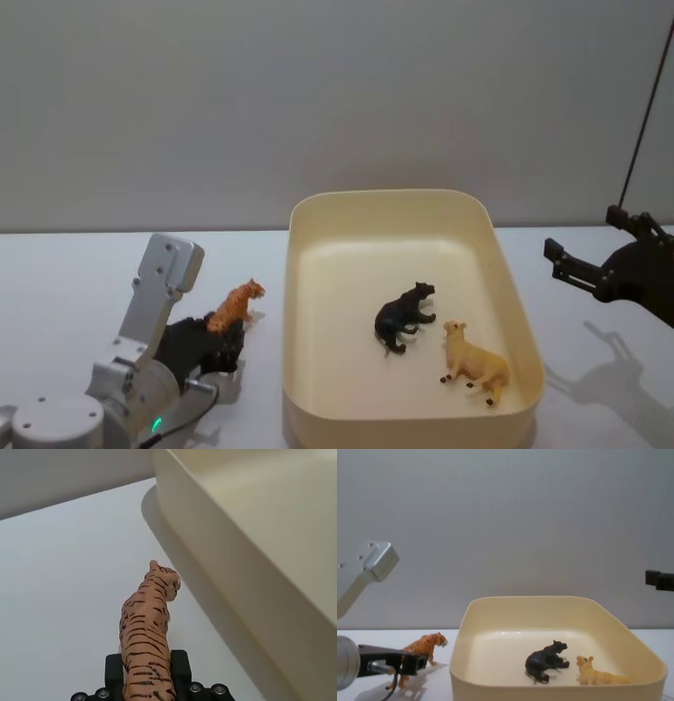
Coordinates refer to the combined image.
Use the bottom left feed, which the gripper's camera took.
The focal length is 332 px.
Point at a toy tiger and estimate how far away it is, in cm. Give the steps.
Position in the image: (148, 643)
Edges: (120, 645), (169, 648)
Apparent size = √((169 − 120)² + (648 − 645)²) = 49 px
Actual size ≈ 2.5 cm
Distance = focal length × actual size ÷ apparent size = 332 × 2.5 ÷ 49 = 16.9 cm
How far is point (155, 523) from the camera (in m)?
0.293
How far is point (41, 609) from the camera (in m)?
0.237
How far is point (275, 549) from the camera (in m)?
0.258
